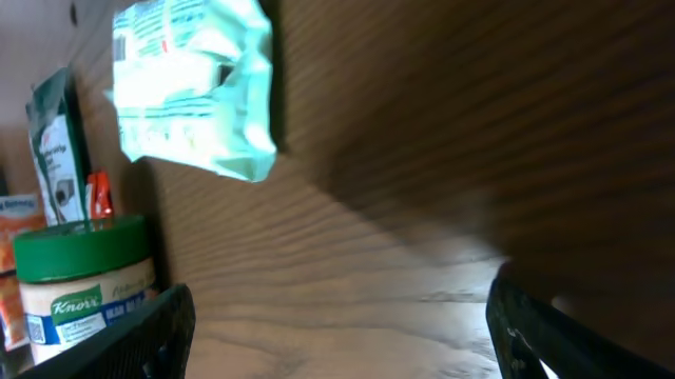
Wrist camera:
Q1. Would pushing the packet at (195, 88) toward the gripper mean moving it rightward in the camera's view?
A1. yes

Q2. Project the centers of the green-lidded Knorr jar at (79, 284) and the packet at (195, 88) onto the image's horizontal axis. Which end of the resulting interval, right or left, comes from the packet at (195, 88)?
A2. right

